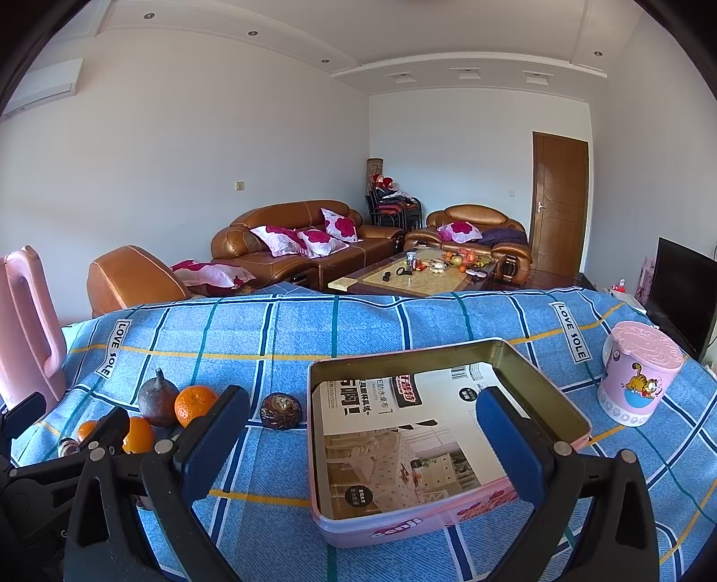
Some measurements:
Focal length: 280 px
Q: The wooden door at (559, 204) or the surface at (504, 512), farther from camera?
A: The wooden door at (559, 204)
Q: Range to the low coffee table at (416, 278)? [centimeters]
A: 161.6 centimeters
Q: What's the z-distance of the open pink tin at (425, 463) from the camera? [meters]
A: 0.185 meters
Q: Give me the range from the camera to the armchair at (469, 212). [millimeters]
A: 3393 millimeters
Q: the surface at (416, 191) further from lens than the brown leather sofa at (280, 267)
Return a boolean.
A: True
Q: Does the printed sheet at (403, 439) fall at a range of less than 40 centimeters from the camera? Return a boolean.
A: True
